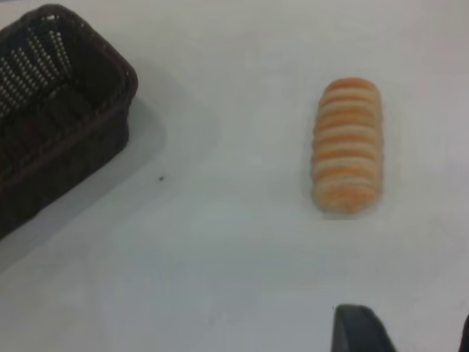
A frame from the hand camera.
**Before the grasp: does the bread fit within a 4in grip aperture? (Y/N)**
Y.

